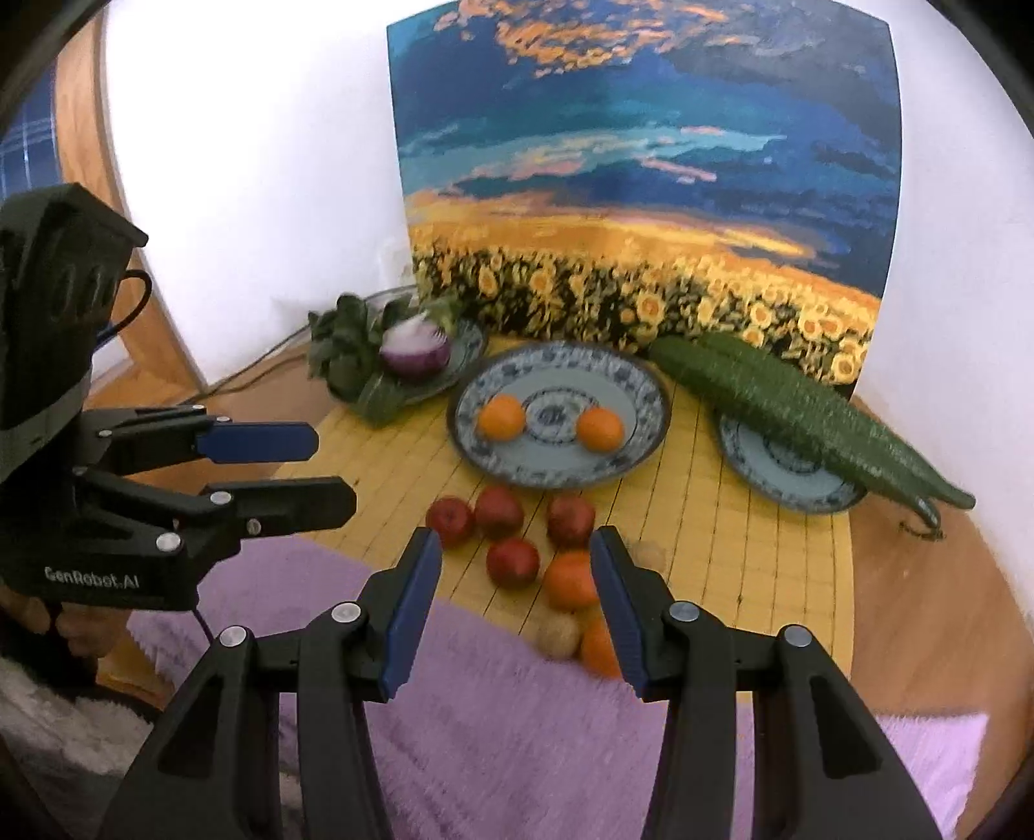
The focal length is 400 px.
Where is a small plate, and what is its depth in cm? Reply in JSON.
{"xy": [554, 377], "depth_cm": 35.4}
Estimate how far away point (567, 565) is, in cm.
20.1
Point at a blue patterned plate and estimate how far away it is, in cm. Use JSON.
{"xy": [468, 345], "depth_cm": 40.8}
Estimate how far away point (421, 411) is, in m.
0.35
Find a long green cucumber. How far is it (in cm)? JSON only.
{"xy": [856, 424], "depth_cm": 21.2}
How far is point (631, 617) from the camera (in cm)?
7.9
